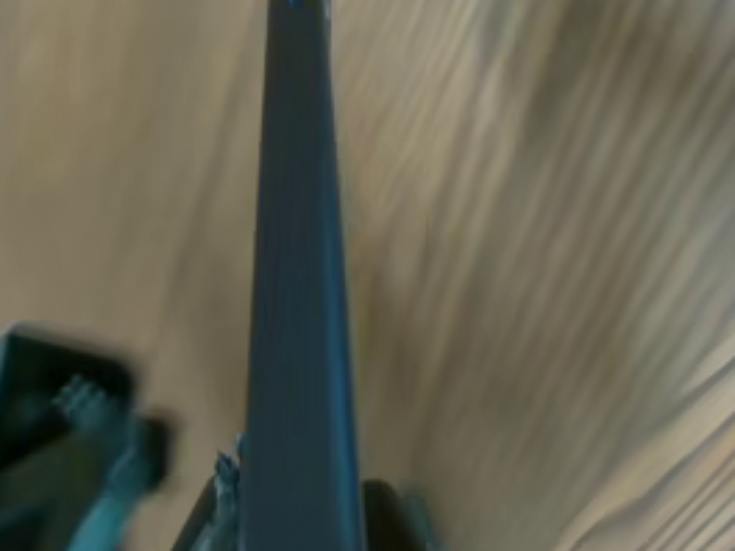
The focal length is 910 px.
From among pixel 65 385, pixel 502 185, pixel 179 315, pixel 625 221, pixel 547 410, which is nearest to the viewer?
pixel 65 385

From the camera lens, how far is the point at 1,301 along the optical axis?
54.9 centimetres

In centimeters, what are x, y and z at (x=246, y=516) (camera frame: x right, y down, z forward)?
(-0.9, 1.8, 6.8)

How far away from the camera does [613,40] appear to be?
0.900ft

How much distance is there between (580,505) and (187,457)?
0.731ft

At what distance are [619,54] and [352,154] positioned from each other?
113 millimetres

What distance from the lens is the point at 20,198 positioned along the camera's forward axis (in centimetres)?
49.9

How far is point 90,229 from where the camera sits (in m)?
0.468

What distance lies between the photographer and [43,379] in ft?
0.768

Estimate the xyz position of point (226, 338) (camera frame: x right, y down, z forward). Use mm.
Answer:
(-67, 29, 431)

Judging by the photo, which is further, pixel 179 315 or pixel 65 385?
pixel 179 315

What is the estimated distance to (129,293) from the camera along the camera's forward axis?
0.466m

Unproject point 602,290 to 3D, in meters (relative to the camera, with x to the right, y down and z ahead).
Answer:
(0.078, 0.005, 0.307)

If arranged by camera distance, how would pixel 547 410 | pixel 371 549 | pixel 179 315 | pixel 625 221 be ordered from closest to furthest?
pixel 371 549, pixel 625 221, pixel 547 410, pixel 179 315

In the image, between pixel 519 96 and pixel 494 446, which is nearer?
pixel 519 96

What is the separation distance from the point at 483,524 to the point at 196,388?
16.3cm

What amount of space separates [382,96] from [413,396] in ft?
0.403

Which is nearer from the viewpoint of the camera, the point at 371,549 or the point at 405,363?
the point at 371,549

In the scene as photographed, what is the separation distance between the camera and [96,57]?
0.421 m

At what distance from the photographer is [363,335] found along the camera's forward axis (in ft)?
1.241

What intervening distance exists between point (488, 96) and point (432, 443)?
5.79 inches

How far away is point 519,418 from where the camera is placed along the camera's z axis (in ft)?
1.135

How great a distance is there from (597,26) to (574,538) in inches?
7.45
